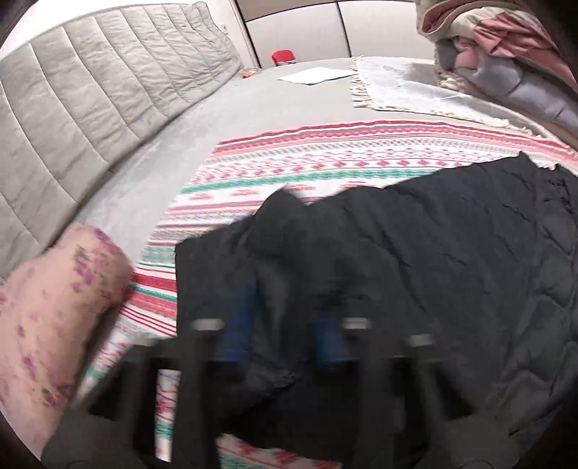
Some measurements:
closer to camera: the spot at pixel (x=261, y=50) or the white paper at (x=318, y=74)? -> white paper at (x=318, y=74)
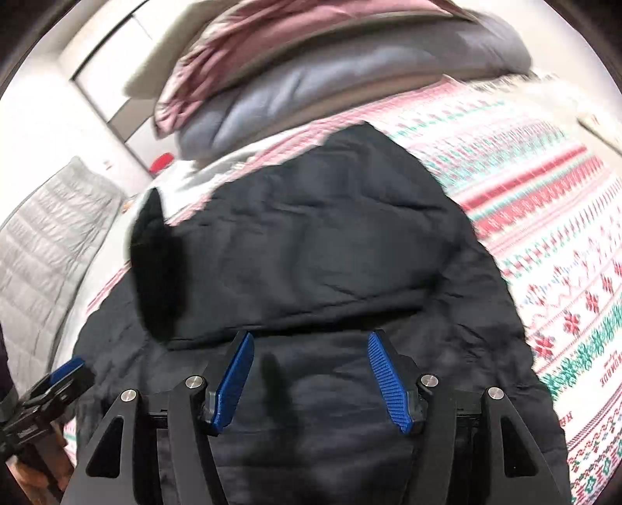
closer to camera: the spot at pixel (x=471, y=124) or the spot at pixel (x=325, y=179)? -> spot at pixel (x=325, y=179)
